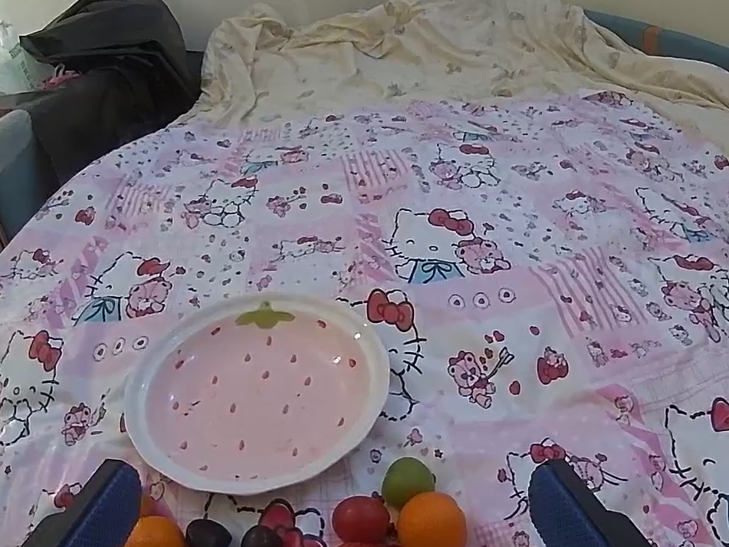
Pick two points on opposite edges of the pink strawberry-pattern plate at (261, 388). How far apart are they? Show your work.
True size ≈ 20.0 cm
Edge pixels: (127, 429), (387, 356)
Size in the image = sqrt((387 - 127)^2 + (429 - 356)^2) = 270 px
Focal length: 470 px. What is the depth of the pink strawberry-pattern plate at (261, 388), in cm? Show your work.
Distance from the camera = focal length * true size / size in the image = 470 * 20.0 / 270 = 34.8 cm
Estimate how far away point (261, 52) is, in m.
1.283
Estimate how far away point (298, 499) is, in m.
0.284
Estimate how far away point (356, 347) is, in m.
0.373
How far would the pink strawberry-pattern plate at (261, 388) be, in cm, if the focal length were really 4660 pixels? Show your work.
Distance from the camera = focal length * true size / size in the image = 4660 * 20.0 / 270 = 345.2 cm
